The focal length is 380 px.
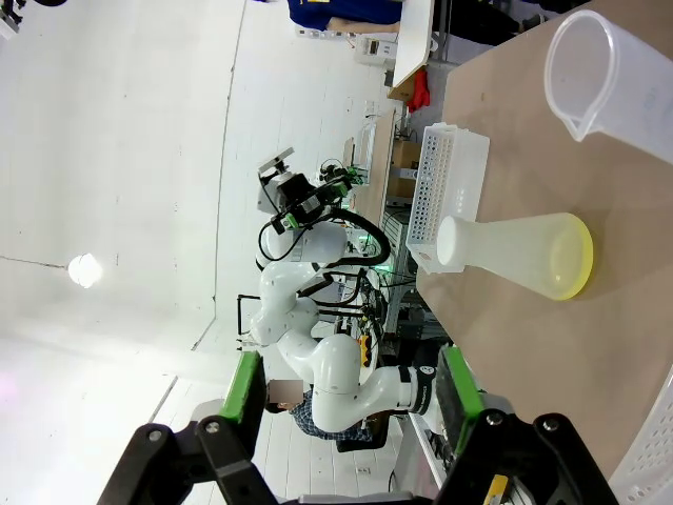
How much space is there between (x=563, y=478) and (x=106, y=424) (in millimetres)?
3341

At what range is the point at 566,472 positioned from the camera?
0.072 meters

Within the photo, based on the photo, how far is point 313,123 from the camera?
3.975 m

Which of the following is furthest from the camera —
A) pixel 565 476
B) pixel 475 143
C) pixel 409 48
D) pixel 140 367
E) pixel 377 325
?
pixel 140 367

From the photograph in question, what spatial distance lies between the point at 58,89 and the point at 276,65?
268.6 cm

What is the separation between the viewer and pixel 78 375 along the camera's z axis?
2.878 m

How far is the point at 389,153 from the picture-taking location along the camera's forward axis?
1.657 meters

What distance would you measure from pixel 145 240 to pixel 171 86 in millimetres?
1779

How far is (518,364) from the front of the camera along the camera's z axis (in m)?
0.482

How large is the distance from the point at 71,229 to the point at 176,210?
1.468 m

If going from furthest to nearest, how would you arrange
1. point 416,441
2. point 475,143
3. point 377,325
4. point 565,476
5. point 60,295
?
1. point 60,295
2. point 377,325
3. point 416,441
4. point 475,143
5. point 565,476

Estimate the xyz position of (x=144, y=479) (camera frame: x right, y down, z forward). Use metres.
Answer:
(-0.049, 0.057, 0.075)

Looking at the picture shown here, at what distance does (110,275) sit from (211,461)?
4880mm

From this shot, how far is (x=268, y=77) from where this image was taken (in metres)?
3.756

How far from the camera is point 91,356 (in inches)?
125.90

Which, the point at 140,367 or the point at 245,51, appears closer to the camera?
the point at 140,367

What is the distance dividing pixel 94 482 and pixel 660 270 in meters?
3.006

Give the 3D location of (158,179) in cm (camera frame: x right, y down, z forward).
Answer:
(-199.2, -82.5, 390.0)

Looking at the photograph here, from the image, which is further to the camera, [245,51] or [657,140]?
[245,51]

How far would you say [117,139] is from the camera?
12.154 ft

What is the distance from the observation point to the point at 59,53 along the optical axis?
3.222 m

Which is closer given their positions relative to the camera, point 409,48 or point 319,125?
point 409,48

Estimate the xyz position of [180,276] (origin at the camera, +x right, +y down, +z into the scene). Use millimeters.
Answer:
(-1841, 275, 4241)
